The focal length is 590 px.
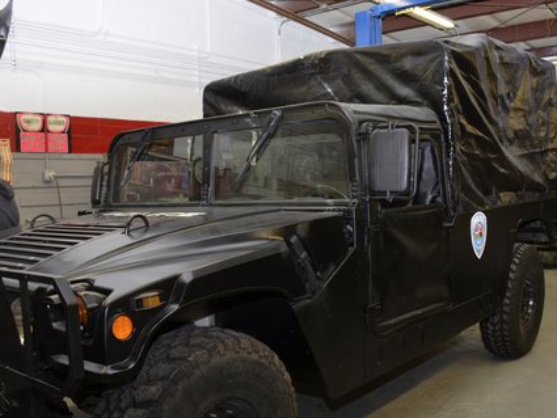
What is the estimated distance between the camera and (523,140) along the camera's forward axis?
472 cm

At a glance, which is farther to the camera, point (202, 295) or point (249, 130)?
point (249, 130)

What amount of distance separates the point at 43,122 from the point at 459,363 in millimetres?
5444

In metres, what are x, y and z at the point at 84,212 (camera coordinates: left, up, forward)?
(1.25, -0.03, 3.87)

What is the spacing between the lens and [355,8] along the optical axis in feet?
35.0

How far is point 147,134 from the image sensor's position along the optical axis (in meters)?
3.79

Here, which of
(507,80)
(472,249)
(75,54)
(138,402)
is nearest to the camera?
(138,402)

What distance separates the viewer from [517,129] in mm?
4622

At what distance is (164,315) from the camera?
2.10 meters

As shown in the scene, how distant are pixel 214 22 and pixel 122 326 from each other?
317 inches

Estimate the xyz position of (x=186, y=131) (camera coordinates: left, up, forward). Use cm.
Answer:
(54, 46, 354)

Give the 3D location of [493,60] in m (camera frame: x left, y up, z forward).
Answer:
(-1.59, 1.10, 4.31)

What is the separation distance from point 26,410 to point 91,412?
0.23m

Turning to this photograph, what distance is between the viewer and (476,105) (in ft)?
13.0

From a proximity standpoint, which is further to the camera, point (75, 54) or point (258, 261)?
point (75, 54)

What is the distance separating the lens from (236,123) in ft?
10.8

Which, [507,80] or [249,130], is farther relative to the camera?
[507,80]

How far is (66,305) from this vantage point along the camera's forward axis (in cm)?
194

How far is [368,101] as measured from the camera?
12.9ft

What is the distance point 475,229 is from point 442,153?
0.61 m

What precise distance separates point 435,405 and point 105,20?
251 inches

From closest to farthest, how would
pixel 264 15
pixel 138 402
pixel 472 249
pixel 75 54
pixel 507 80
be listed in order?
pixel 138 402
pixel 472 249
pixel 507 80
pixel 75 54
pixel 264 15

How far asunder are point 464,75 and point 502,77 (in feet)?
2.37
